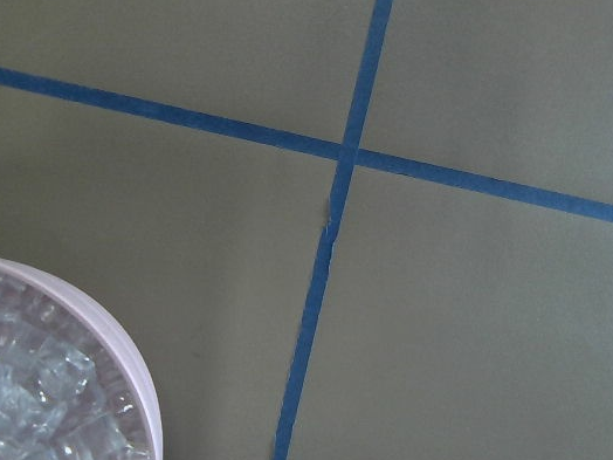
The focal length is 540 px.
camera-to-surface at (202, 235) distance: 12.8 inches
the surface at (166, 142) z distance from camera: 12.7 inches
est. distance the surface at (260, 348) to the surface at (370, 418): 3.2 inches
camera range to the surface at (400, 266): 12.9 inches
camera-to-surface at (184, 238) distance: 12.8 inches
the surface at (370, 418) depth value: 13.1 inches
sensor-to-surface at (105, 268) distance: 12.9 inches
